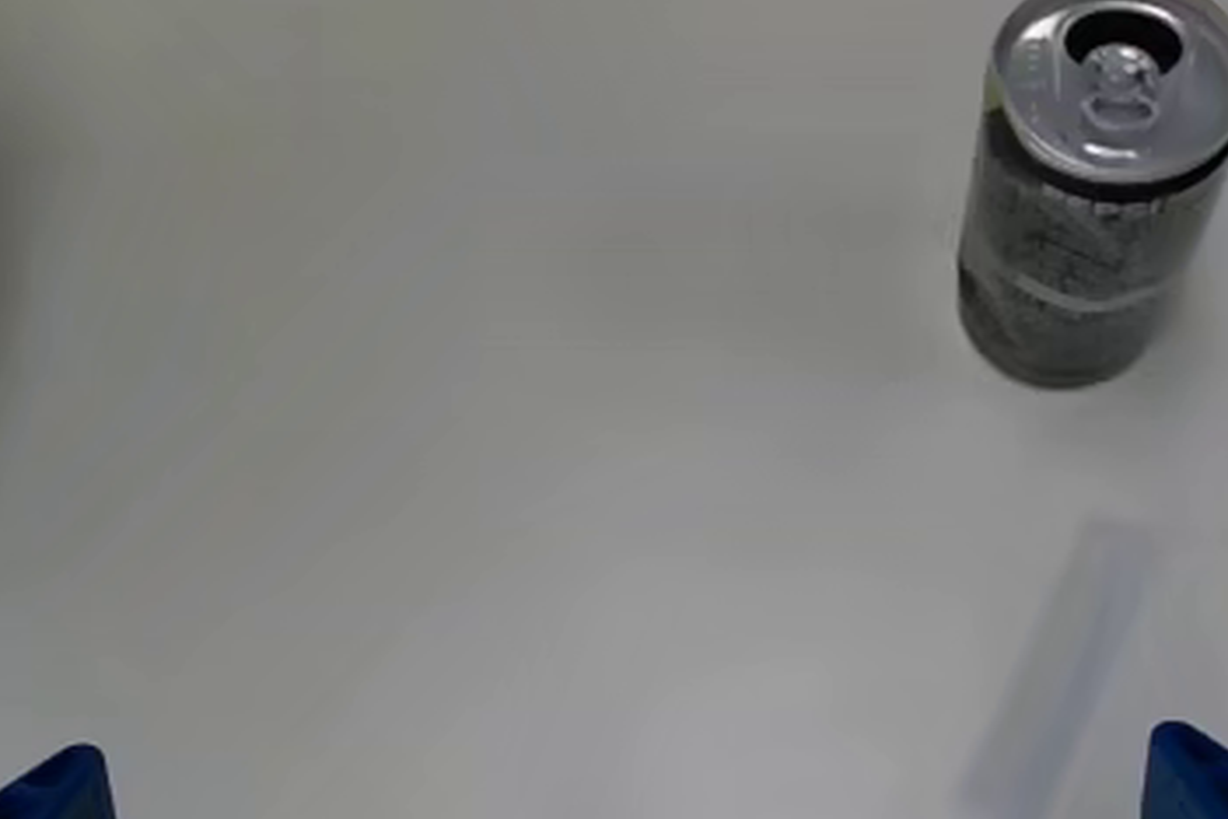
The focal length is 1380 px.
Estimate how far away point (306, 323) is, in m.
0.40
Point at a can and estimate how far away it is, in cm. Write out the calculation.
Pixel: (1103, 138)
Edge pixels: (978, 140), (1207, 216)
Size in pixels = √((1207 − 978)² + (216 − 140)²) = 241 px
True size ≈ 5.0 cm
Depth = focal length × true size ÷ size in pixels = 1380 × 5.0 ÷ 241 = 28.6 cm
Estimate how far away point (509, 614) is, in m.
0.36
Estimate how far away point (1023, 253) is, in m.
0.31
